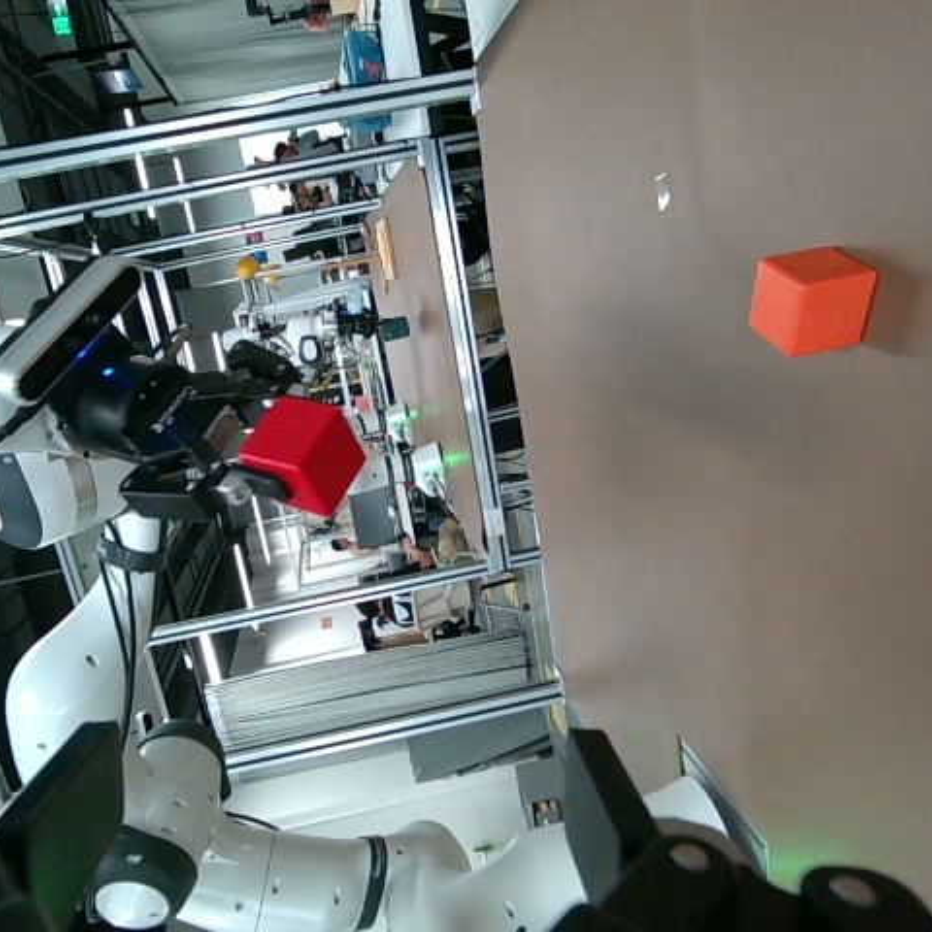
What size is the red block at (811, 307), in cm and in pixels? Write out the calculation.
Physical span ≈ 6.9 cm
Edges: (804, 354), (821, 247)
Apparent span = sqrt((821 - 804)^2 + (354 - 247)^2) = 108 px
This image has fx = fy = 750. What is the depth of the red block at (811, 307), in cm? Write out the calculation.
Depth = focal length * physical span / apparent span = 750 * 6.9 / 108 = 47.9 cm
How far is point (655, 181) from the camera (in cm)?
69.8
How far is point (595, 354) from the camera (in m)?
0.962
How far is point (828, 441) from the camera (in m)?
0.527
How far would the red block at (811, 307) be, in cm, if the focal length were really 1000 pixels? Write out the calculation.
Depth = focal length * physical span / apparent span = 1000 * 6.9 / 108 = 63.9 cm
